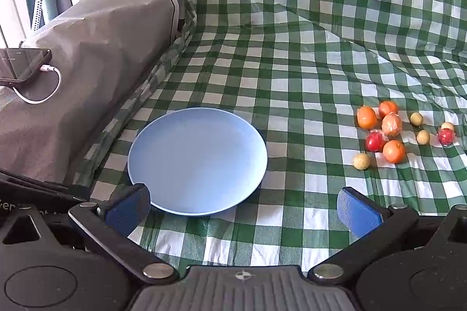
[request] Give your best guess for how wide the round light-blue plate at pixel column 197, row 165 is.
A) 396 millimetres
B) 196 millimetres
[reply] B
[request] Of the two, the green-and-white checked cloth at pixel column 323, row 35 and the round light-blue plate at pixel column 197, row 165, which is closest to the camera?
A) the round light-blue plate
B) the green-and-white checked cloth
[reply] A
